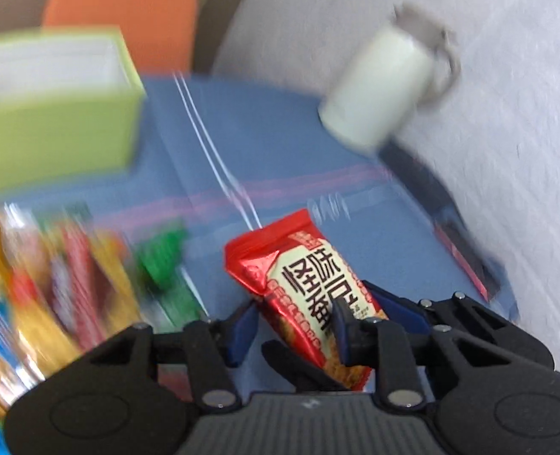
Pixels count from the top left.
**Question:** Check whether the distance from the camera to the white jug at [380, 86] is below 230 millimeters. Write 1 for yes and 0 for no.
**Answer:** 0

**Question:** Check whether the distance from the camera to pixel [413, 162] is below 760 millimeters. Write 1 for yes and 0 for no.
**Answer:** 1

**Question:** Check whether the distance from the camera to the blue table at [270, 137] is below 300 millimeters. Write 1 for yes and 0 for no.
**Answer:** 0

